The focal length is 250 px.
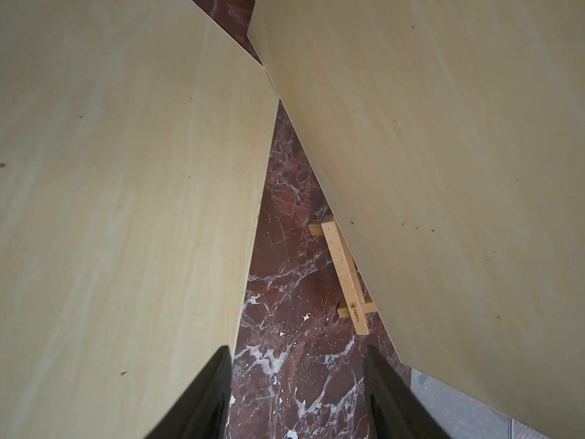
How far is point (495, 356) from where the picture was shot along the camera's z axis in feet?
0.678

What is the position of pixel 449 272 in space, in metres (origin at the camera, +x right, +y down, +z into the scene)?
(0.138, 0.043, 0.213)

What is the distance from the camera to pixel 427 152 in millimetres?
188

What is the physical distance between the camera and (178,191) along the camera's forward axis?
222mm

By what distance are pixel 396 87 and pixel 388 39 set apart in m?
0.032

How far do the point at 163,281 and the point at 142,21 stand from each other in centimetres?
21.4

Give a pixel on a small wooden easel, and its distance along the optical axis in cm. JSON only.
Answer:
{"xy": [344, 273], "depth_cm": 36.8}

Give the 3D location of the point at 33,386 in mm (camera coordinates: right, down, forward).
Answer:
(-150, 91, 145)

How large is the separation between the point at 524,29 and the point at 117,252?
27.8 cm

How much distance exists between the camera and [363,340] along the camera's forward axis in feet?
1.608

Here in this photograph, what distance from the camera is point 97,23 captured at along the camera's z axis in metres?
0.196

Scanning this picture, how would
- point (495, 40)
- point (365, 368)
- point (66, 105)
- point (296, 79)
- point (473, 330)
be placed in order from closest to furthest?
point (365, 368)
point (495, 40)
point (66, 105)
point (473, 330)
point (296, 79)

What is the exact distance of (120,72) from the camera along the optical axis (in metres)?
0.204

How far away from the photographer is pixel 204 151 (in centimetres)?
24.6

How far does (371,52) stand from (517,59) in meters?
0.101

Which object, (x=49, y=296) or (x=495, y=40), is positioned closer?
(x=495, y=40)

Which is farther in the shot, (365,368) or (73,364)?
(73,364)

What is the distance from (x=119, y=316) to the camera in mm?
178
